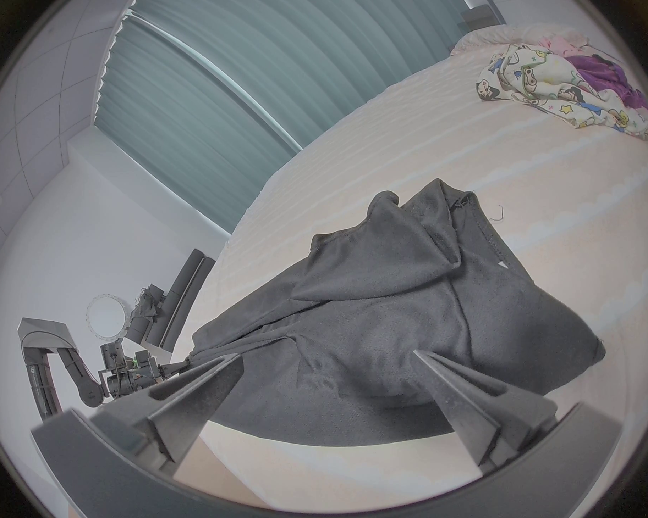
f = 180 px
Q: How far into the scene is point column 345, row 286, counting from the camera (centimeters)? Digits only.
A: 17.1
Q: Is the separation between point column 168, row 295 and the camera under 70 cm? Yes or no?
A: No
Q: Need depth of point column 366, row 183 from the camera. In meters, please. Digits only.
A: 0.296
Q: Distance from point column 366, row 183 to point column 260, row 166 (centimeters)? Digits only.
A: 170.5
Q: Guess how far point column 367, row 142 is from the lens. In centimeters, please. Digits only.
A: 41.7
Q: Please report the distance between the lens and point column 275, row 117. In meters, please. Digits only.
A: 1.261
